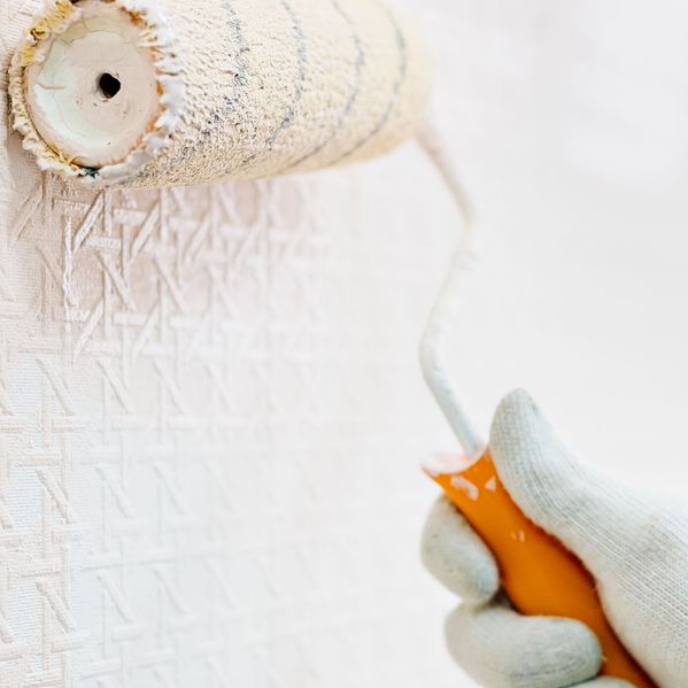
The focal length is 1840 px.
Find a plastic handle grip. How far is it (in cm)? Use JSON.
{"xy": [539, 567], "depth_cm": 61.3}
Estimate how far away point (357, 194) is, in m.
0.697
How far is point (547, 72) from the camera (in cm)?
79.2
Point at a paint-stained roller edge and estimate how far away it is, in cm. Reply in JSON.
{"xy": [161, 67], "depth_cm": 52.6}
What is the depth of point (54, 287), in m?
0.580
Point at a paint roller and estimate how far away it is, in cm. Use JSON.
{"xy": [256, 124], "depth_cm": 55.7}
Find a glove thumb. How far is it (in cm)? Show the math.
Position in the image: (551, 478)
Endpoints: (497, 406), (602, 541)
Size in the image = sqrt((602 - 497)^2 + (541 - 406)^2) = 171 px
True size: about 5.7 cm
Depth = focal length * true size / size in the image = 1840 * 5.7 / 171 = 61.3 cm
